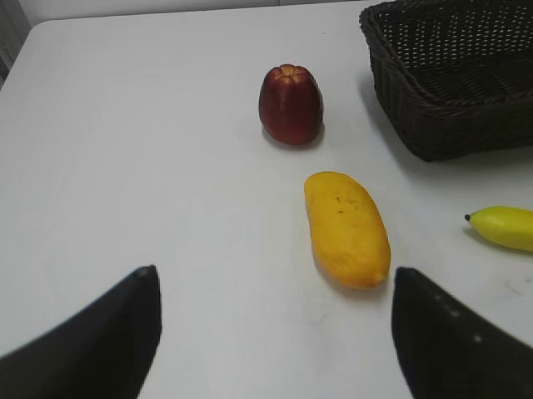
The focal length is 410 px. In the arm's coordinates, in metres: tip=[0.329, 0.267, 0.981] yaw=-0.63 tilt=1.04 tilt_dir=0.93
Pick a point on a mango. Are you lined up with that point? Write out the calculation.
Mango: at (346, 229)
Where the gripper would land if it went straight down: below the picture
Error right in the picture ≈ 0.066 m
Error up in the picture ≈ 0.134 m
Picture right, in the arm's axes = (cos(yaw), sin(yaw)) = (cos(-0.63), sin(-0.63)) = (0.808, -0.589)
Picture up, in the arm's axes = (-sin(yaw), cos(yaw)) = (0.589, 0.808)
Move = error right × picture right + error up × picture up = 0.066 × (0.808, -0.589) + 0.134 × (0.589, 0.808) = (0.132, 0.069) m
New position = tip + move = (0.329, 0.267) + (0.132, 0.069) = (0.461, 0.336) m
Distance to move = √(0.132² + 0.069²) = 0.149 m
Lined up (within 0.02 m)? 0.149 ≥ 0.02, so no
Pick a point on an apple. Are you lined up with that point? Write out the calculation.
Apple: at (291, 106)
Where the gripper would land if it went straight down: below the picture
Error right in the picture ≈ 0.025 m
Error up in the picture ≈ 0.295 m
Picture right, in the arm's axes = (cos(yaw), sin(yaw)) = (cos(-0.63), sin(-0.63)) = (0.808, -0.589)
Picture up, in the arm's axes = (-sin(yaw), cos(yaw)) = (0.589, 0.808)
Move = error right × picture right + error up × picture up = 0.025 × (0.808, -0.589) + 0.295 × (0.589, 0.808) = (0.194, 0.224) m
New position = tip + move = (0.329, 0.267) + (0.194, 0.224) = (0.523, 0.491) m
Distance to move = √(0.194² + 0.224²) = 0.296 m
Lined up (within 0.02 m)? 0.296 ≥ 0.02, so no
